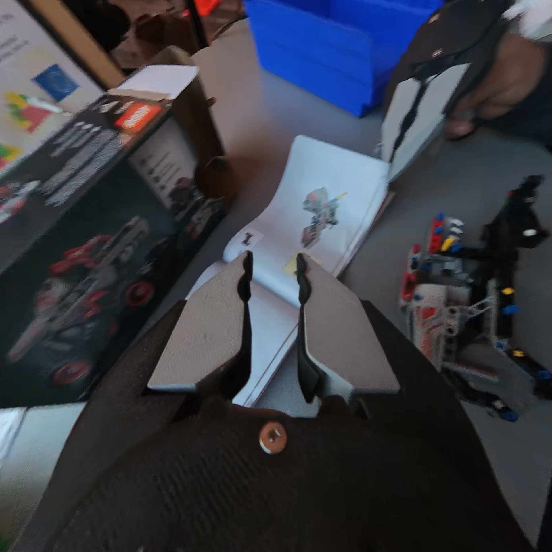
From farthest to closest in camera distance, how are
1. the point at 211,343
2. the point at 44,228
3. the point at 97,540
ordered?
the point at 44,228 → the point at 211,343 → the point at 97,540

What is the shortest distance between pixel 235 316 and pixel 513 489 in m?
0.25

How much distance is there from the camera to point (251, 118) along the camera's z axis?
1.323ft

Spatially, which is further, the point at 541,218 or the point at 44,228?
the point at 541,218

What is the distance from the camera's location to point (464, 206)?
10.74 inches

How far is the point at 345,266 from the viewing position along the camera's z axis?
0.864 feet

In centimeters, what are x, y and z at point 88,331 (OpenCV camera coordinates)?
(-16.9, 5.0, 20.9)

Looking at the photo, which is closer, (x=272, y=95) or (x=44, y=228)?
(x=44, y=228)

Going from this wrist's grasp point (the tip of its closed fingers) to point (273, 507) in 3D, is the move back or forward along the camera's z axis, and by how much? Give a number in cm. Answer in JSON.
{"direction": "back", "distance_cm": 11.1}

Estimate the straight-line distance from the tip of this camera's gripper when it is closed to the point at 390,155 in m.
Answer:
0.18

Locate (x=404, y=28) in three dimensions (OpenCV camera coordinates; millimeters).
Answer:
(221, -426, 400)

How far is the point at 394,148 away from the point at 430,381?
24.9 cm

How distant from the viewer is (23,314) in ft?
0.53

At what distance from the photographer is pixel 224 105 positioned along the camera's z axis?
43.3 centimetres

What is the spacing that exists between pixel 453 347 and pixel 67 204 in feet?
0.97

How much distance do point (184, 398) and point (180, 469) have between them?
1.8 centimetres

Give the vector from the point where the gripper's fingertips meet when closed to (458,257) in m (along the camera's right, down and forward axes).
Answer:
(0.171, -0.002, 0.064)

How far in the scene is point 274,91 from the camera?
427 mm

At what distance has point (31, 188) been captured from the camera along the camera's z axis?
0.18 m

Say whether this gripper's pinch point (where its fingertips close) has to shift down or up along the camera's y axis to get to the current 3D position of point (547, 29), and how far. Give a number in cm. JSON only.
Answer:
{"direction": "up", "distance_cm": 37.9}

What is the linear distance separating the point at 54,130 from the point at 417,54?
379mm

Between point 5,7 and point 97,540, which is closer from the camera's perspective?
point 97,540

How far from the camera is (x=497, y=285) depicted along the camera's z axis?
18.4cm

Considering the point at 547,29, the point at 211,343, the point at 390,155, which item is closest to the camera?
the point at 211,343

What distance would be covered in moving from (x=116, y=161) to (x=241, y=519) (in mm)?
220

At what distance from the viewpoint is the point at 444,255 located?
0.22 metres

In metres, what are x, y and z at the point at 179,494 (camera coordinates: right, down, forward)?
(-0.018, 0.040, 0.042)
